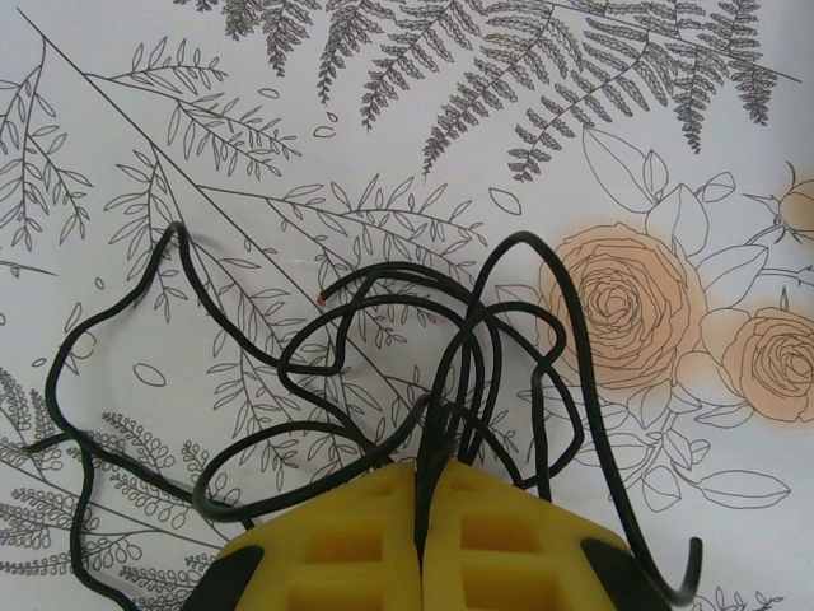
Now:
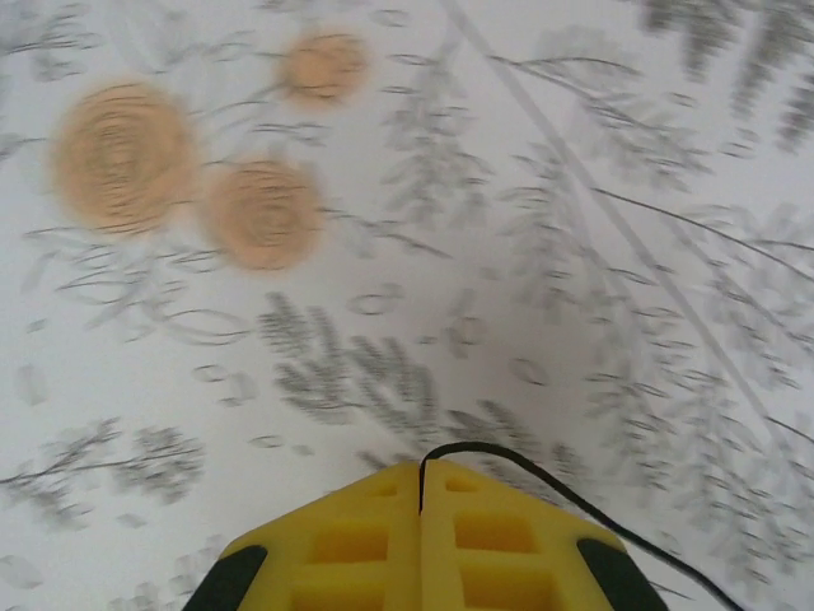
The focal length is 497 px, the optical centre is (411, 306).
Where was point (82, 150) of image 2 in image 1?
out of view
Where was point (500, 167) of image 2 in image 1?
[98, 178]
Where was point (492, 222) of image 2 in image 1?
[96, 233]
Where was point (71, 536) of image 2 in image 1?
out of view
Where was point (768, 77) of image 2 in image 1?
[343, 64]
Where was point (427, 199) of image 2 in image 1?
[26, 220]
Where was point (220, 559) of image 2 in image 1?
on the gripper
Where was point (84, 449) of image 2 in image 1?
out of view
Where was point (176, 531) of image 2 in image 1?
out of view
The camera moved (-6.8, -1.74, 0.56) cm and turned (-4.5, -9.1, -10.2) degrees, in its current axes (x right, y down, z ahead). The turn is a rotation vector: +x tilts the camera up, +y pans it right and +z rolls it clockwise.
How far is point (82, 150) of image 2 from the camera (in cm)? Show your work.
Same point in image 1: out of view, so can't triangulate
Depth ≈ 12.6 cm
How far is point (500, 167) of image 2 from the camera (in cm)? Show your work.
Same point in image 1: (98, 178)
Lens distortion: small
Without the rotation = (98, 178) rotated by (4.5, 9.1, 10.2) degrees = (221, 103)
Disparity in x = 221 - 500 = -279 px
Pixels from centre = 221 - 411 = -190 px
Depth = (focal length * move right - pixels from centre * move ahead) / disparity = (497 * (-6.8) - (-190) * 0.56) / (-279) = (-3379.6 - (-106.4)) / (-279) = -3273.2 / (-279) = 11.7 cm
